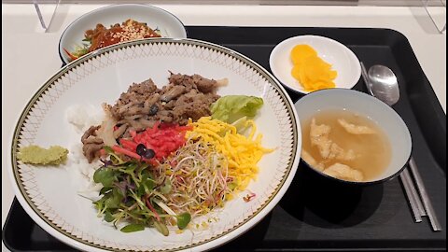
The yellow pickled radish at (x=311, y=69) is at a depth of 71.7 centimeters.
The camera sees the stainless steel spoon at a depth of 70.3 centimeters.
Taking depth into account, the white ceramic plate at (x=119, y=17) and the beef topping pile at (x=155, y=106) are 18.4 centimeters apart.
